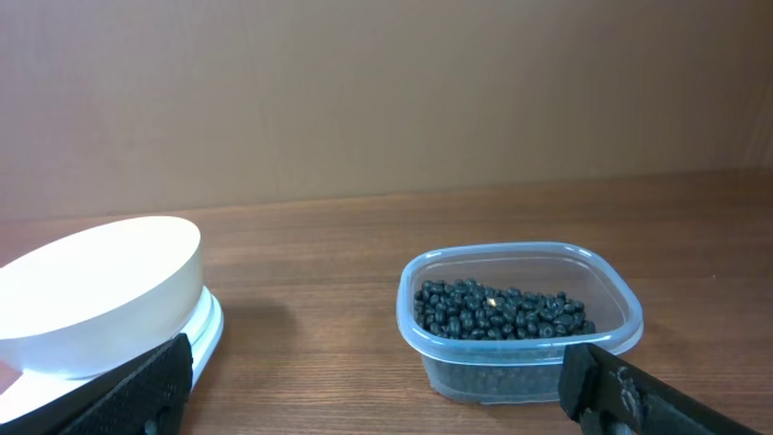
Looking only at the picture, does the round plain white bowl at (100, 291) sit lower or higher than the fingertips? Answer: higher
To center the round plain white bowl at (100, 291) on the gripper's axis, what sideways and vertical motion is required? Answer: left 26.9 cm, down 14.7 cm
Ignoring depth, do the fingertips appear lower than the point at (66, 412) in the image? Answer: no
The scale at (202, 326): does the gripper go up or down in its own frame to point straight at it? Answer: down
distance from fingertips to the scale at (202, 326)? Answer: 29.5 cm
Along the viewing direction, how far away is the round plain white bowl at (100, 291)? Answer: 36.8 cm
